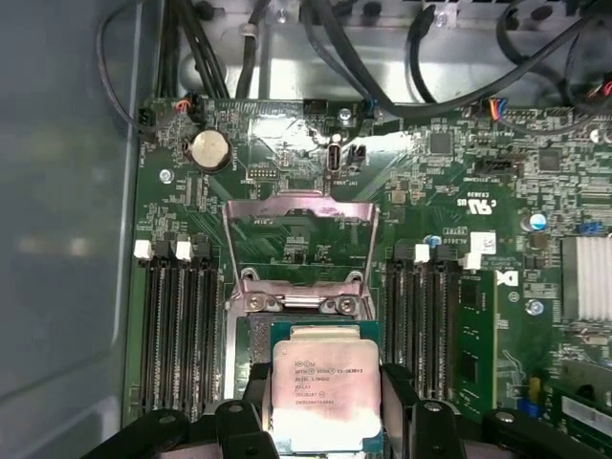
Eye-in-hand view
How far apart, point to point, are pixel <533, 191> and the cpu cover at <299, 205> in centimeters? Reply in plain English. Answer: My estimate is 12.4 cm.
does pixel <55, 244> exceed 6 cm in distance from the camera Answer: yes
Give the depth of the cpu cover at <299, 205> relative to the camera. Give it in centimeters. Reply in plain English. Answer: About 19.9 cm.
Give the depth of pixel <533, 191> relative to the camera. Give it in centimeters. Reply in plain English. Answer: That's 20.0 cm.
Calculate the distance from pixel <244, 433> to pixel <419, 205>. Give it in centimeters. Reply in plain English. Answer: About 14.5 cm apart.
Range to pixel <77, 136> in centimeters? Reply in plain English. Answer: Pixel <77, 136> sits about 15.6 cm away.
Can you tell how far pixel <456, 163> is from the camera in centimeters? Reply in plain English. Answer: The depth is 20.2 cm.
